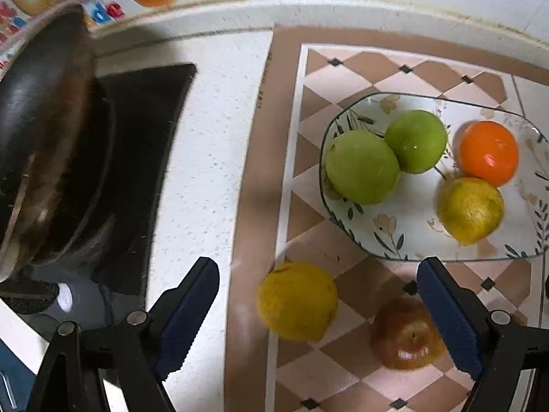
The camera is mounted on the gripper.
**Any idea how wide the large green fruit near (361, 165) is?
A) 58 mm
B) 32 mm**
A) 58 mm

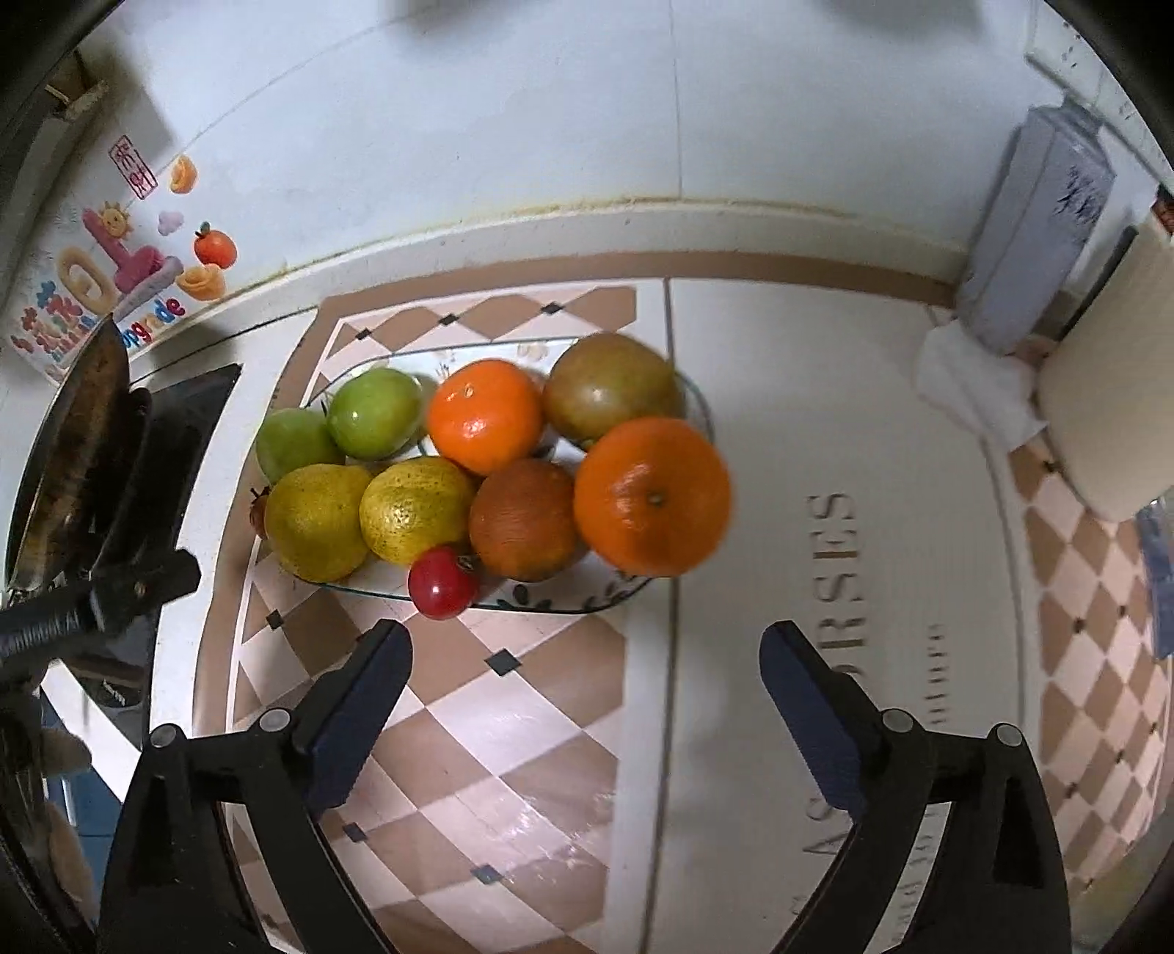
**Any idea how wide the orange near (654, 494) is?
A) 108 mm
B) 59 mm
C) 199 mm**
B) 59 mm

